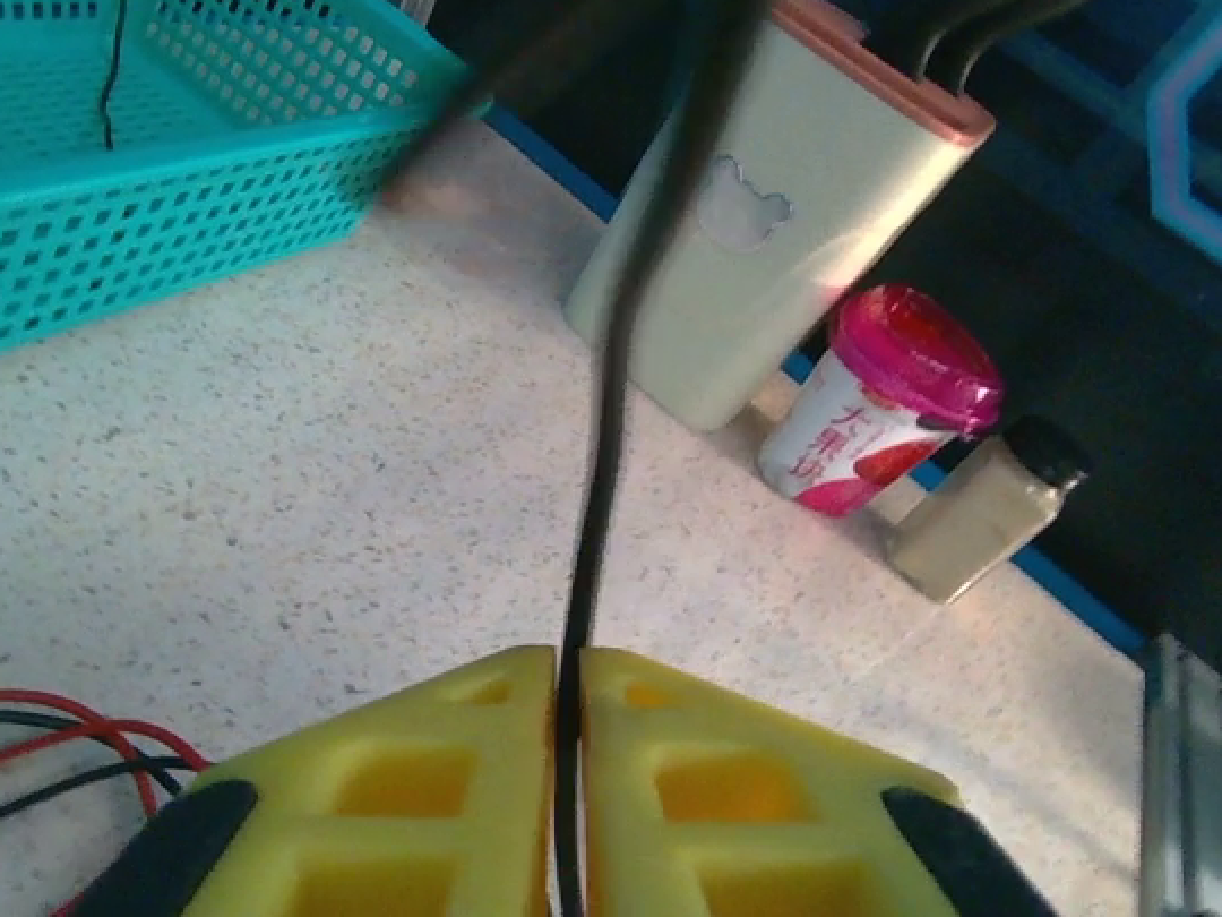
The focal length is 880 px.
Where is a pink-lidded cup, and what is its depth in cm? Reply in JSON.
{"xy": [904, 383], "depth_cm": 42.1}
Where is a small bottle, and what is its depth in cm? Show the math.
Location: (1010, 487)
Edges: (910, 582), (1067, 435)
Size in the image = √((1067 - 910)² + (582 - 435)²) = 215 px
True size ≈ 11.1 cm
Distance = focal length × true size / size in the image = 880 × 11.1 / 215 = 45.4 cm
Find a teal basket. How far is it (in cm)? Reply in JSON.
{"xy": [261, 12], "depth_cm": 47.4}
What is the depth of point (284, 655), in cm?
28.9
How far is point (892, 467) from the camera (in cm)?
45.9
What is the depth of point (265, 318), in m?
0.40
